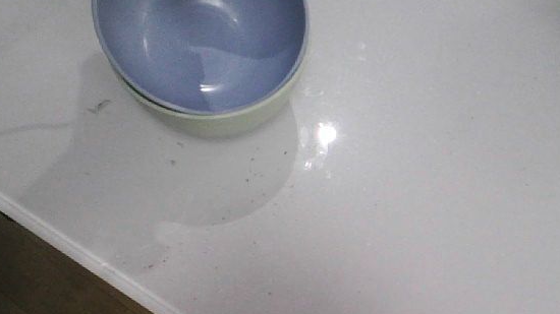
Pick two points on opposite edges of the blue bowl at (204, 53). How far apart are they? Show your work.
Actual size ~ 12.5 cm
Edges: (105, 53), (303, 53)
Size in the image = 303 - 105 = 198 px
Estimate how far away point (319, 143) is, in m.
0.373
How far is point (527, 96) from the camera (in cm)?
39.6
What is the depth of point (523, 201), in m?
0.359
